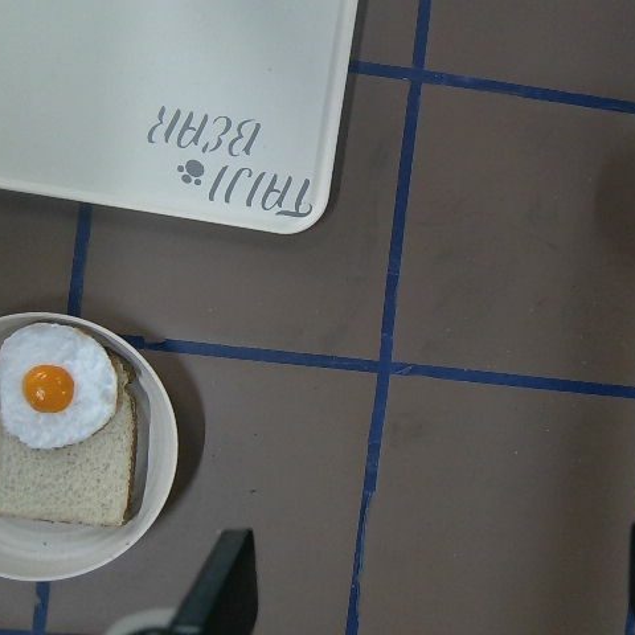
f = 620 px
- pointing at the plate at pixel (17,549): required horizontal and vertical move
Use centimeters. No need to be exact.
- 30 cm to the left; 15 cm down
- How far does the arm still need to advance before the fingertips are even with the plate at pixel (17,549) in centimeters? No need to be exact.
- About 29 cm
